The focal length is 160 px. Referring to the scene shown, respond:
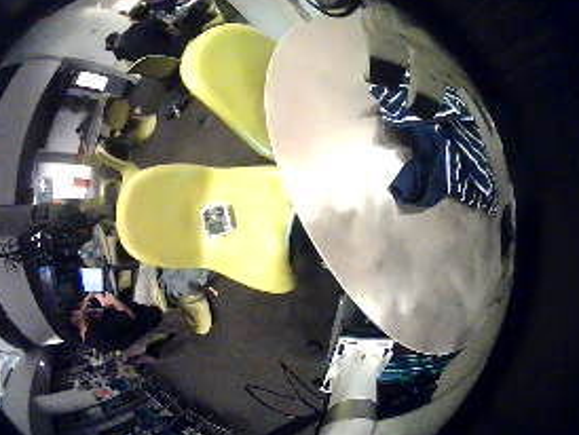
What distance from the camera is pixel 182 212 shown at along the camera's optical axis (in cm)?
59.5

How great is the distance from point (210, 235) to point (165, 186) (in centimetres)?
30.0

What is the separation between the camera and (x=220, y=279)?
1.210 metres

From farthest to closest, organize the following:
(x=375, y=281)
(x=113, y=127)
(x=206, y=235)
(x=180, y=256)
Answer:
1. (x=113, y=127)
2. (x=206, y=235)
3. (x=180, y=256)
4. (x=375, y=281)

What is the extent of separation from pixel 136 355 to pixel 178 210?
103.2 cm

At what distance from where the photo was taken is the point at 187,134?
1346 millimetres

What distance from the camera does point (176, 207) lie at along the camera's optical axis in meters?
0.560

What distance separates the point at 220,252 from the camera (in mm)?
666

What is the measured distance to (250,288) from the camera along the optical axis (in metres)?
1.150

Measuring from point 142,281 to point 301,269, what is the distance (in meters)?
1.217

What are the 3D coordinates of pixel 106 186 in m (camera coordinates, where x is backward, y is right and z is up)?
(-1.493, -3.008, 0.658)

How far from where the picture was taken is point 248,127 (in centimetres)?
42.6

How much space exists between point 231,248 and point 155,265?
33.9 centimetres

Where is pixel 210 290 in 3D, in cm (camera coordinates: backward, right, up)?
(-123.4, -69.6, -68.2)

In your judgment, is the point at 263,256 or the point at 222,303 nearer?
the point at 263,256

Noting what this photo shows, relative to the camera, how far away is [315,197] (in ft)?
0.833

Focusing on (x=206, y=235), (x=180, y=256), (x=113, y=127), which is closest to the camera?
(x=180, y=256)

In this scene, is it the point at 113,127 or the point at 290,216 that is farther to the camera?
the point at 113,127

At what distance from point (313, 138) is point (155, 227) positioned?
62.3 centimetres

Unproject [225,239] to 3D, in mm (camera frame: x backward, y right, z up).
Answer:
(-663, -284, -99)

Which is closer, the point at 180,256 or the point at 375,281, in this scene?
the point at 375,281

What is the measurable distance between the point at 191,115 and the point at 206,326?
2214 mm

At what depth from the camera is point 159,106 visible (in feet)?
5.074
